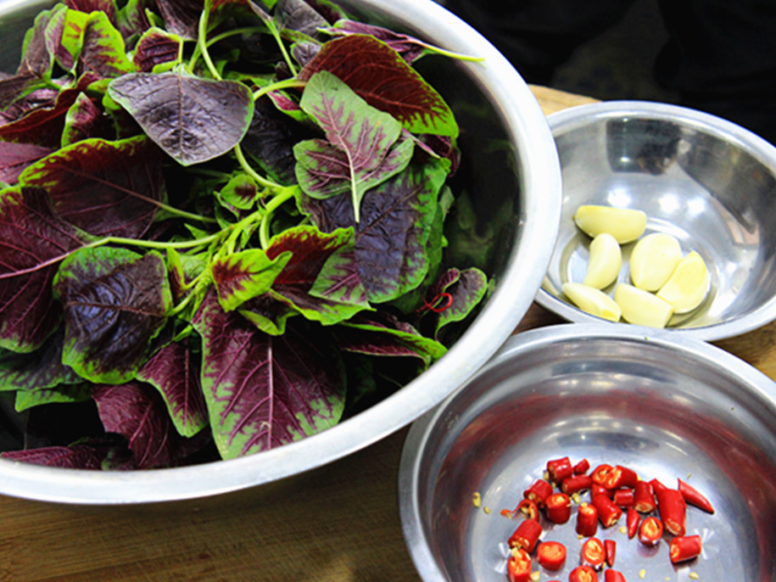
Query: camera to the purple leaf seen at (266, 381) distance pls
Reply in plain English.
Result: 34.5 cm from the camera.
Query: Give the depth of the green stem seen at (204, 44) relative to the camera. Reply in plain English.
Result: It's 38.8 cm away.
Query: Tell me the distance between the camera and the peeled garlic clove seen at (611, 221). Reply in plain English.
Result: Somewhere near 51.7 cm.
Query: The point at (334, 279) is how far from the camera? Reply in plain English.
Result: It's about 34.8 cm away.
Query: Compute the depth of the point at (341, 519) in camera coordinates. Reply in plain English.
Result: 40.1 cm from the camera.
